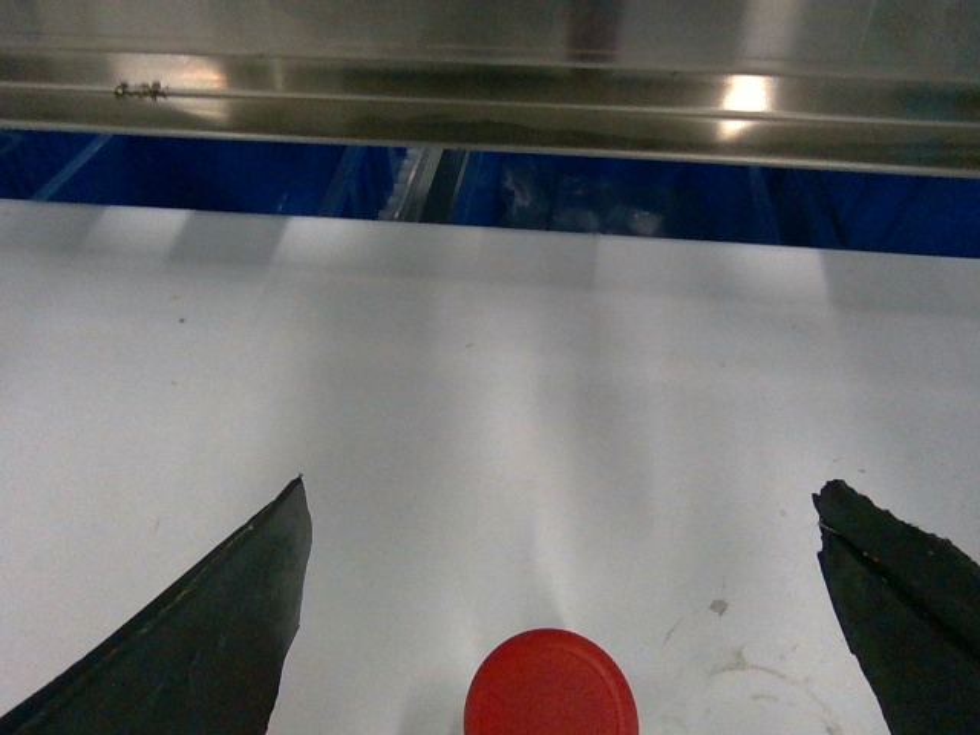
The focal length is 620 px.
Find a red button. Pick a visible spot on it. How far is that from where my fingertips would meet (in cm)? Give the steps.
Where the fingertips would meet: pixel (555, 523), depth ≈ 10.0 cm
Red button: pixel (545, 682), depth ≈ 13.7 cm
Ahead = object depth − fingertip depth = 13.7 − 10.0 = 3.7 cm
Right of the fingertips ≈ 0.1 cm
Down from the fingertips ≈ 4.4 cm
Straight-line distance = √(ahead² + right² + down²) = √(3.7² + 0.1² + 4.4²) = 5.7 cm
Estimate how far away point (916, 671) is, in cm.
8.0
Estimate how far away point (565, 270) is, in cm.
29.3
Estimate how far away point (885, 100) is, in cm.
19.5
